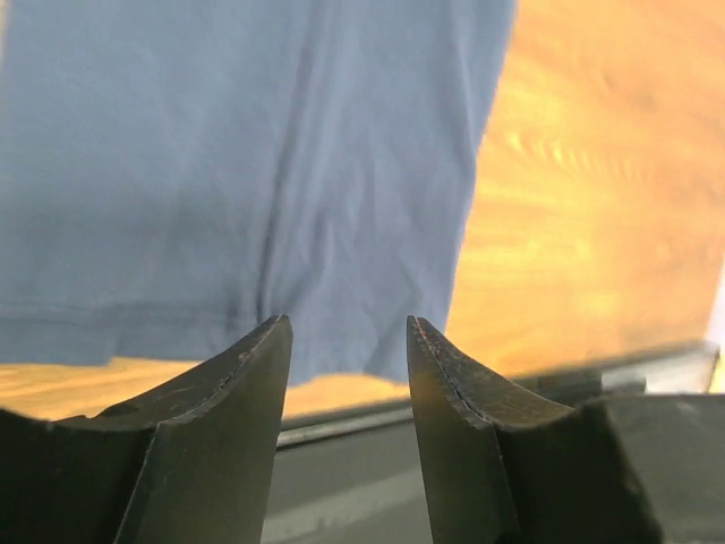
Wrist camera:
Pixel (391, 251) has a depth from the camera of 27.5 cm.
The range from the camera to pixel (409, 173) is 27.0 cm.
The estimated depth of pixel (70, 450) from the camera is 4.5 cm.
The estimated depth of pixel (292, 232) from the camera is 23.6 cm.
From the lens, pixel (685, 249) is about 50.7 cm away.
The camera sees pixel (82, 96) at a depth of 17.5 cm.
Measured from the camera, pixel (250, 519) is 10.2 cm away.
